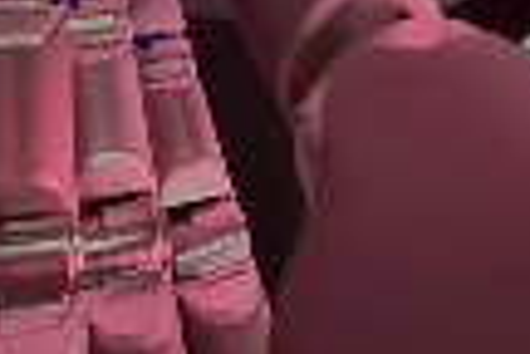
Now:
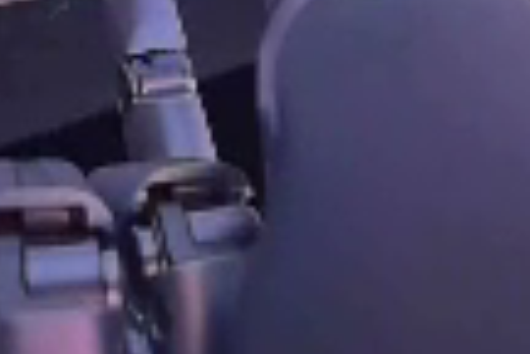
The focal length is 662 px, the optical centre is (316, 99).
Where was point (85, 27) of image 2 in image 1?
out of view
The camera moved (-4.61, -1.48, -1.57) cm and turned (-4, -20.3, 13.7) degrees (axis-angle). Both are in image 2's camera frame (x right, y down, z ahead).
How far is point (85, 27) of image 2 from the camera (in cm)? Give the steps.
Same point in image 1: out of view, so can't triangulate
Estimated depth ≈ 19.4 cm
